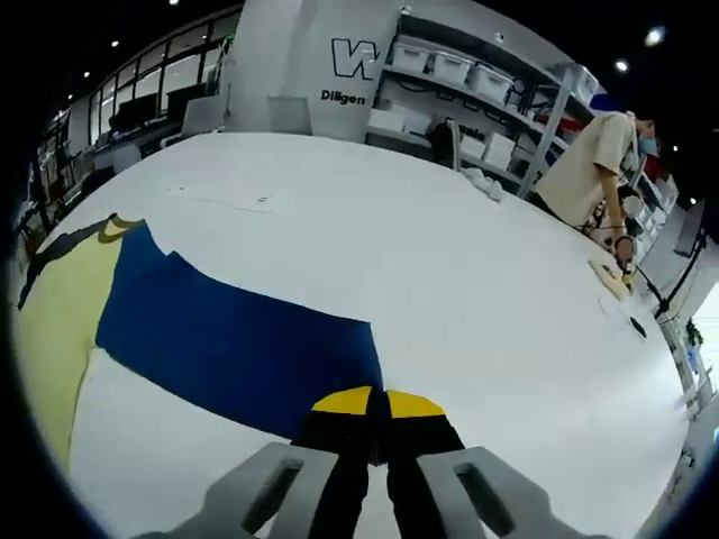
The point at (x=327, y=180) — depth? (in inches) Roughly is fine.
Roughly 17 inches
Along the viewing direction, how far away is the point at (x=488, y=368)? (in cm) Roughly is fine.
Roughly 19 centimetres
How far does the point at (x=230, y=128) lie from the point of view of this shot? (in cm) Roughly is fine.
Roughly 170 centimetres
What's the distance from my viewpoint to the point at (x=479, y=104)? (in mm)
Roughly 1739 millimetres
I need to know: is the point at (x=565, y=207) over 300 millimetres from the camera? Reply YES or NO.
YES
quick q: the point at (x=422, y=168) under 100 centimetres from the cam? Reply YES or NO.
YES
